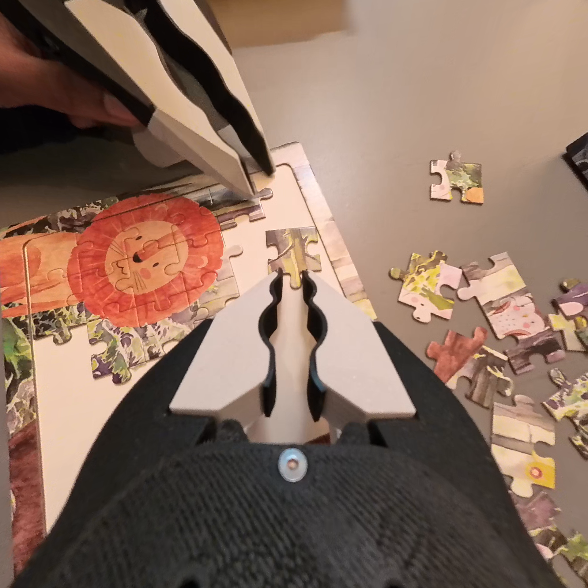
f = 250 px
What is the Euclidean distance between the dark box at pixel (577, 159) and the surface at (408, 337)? around 17.1 cm
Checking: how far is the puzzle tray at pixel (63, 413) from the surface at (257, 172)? around 18.8 cm
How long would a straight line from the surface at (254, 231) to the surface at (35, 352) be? around 14.9 cm
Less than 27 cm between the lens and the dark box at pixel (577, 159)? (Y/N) Y
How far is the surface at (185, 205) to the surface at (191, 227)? around 1.8 cm
